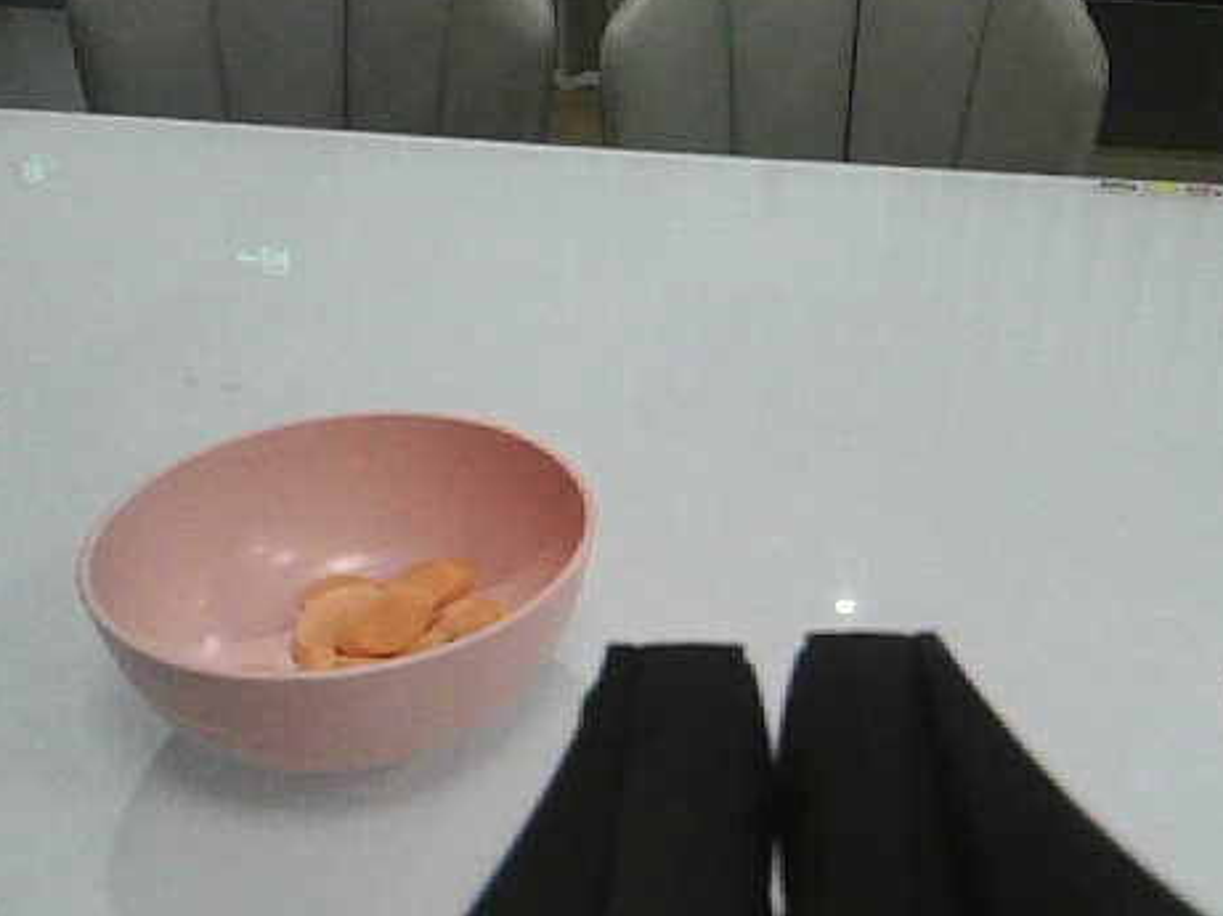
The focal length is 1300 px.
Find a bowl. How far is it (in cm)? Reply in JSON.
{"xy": [200, 566], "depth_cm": 37.0}
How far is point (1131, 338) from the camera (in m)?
0.653
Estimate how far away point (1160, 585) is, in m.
0.459
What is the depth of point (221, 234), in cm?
72.6
